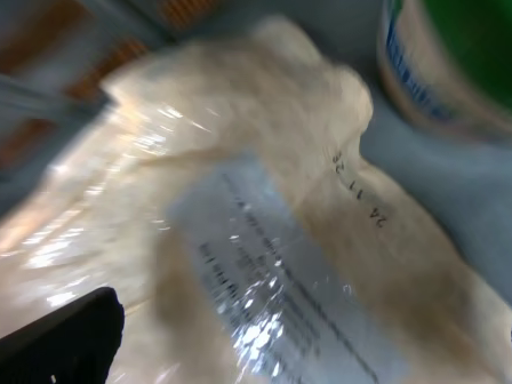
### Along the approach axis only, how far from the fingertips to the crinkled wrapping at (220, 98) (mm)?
Roughly 46 mm

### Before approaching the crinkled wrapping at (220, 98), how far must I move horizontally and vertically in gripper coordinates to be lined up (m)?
Left: 0.026 m, then up: 0.043 m

